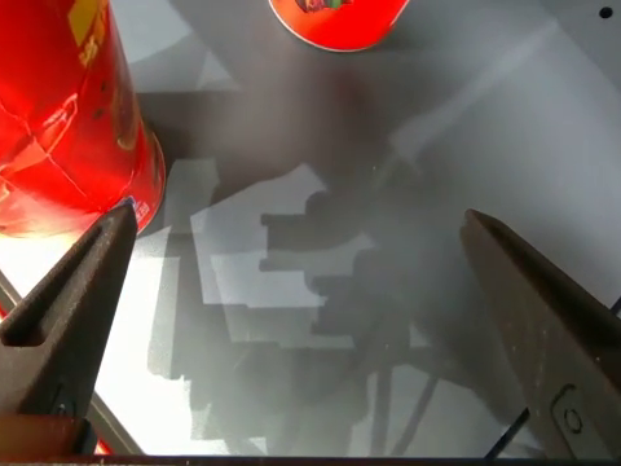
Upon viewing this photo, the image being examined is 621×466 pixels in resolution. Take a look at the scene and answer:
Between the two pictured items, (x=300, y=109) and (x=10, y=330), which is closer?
(x=10, y=330)

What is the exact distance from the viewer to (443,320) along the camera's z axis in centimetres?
19.7

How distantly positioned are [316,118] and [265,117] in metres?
0.02

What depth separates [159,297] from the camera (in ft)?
0.56

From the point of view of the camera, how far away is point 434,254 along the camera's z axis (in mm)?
203

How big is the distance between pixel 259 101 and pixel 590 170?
0.575ft

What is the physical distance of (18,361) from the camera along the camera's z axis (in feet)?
0.22

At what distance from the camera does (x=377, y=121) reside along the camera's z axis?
211 millimetres

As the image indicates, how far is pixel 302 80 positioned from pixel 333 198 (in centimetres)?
6.1

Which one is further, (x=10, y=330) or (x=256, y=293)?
(x=256, y=293)

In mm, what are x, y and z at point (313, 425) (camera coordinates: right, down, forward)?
(1, 78, 173)

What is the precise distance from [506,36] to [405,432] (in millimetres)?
208

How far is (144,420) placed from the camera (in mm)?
160

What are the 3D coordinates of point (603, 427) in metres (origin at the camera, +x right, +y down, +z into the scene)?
(0.048, 0.032, 0.074)

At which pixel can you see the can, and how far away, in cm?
(1, 117), 6.4 cm

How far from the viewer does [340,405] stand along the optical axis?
17.8cm

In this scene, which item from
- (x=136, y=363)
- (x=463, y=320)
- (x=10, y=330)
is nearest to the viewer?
(x=10, y=330)

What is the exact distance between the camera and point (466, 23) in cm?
23.5
